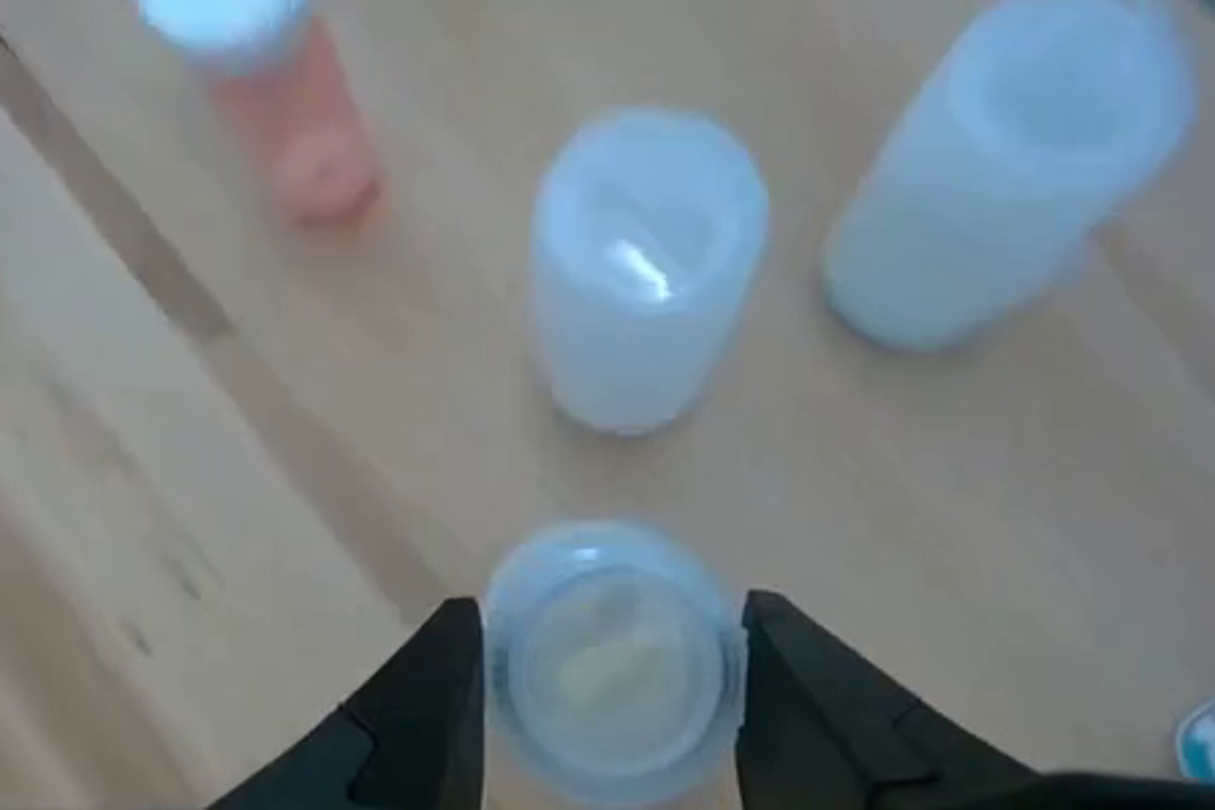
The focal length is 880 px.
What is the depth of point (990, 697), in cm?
16.0
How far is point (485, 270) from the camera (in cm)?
18.2
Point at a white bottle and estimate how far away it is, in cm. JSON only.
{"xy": [1045, 120], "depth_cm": 11.6}
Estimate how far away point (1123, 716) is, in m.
0.157
